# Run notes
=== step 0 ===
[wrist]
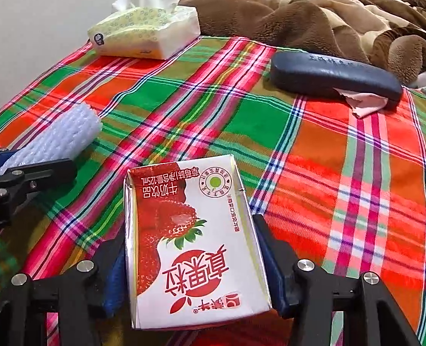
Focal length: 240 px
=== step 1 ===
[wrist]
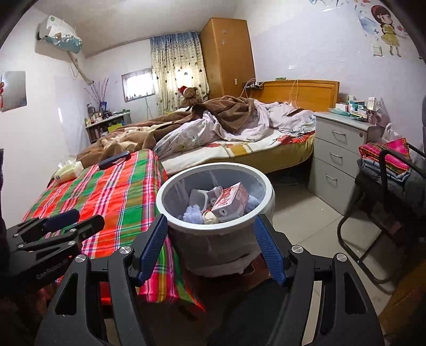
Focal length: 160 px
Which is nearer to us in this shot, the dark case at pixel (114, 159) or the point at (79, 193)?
the point at (79, 193)

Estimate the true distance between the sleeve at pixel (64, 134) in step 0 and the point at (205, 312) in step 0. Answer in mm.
143 millimeters

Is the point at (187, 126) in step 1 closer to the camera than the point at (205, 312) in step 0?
no

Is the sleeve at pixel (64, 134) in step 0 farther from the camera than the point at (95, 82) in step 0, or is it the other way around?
the point at (95, 82) in step 0

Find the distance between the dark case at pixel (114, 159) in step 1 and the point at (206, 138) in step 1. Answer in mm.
570 millimeters

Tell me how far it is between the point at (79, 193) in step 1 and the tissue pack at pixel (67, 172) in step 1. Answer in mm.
237 millimeters

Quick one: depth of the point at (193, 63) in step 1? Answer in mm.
2359 millimeters

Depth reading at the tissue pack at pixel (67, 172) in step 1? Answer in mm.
510 millimeters

